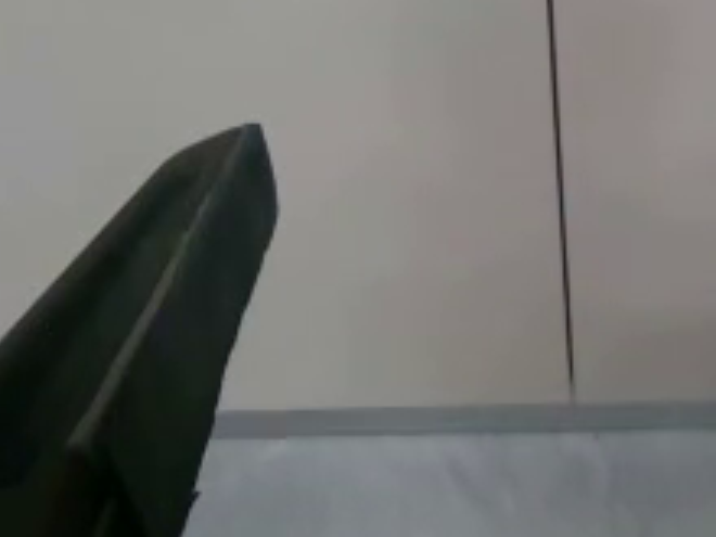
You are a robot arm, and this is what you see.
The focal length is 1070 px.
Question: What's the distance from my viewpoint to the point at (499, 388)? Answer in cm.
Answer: Estimated at 70.1 centimeters.

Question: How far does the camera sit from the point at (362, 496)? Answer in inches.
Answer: Its depth is about 31.5 inches.

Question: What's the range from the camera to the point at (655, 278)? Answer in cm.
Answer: The point at (655, 278) sits about 60.7 centimeters away.

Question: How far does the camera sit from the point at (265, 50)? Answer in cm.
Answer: That's 52.3 centimeters.

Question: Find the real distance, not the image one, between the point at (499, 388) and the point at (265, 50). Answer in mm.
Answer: ~290 millimeters

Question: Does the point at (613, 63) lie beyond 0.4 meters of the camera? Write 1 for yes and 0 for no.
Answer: 1

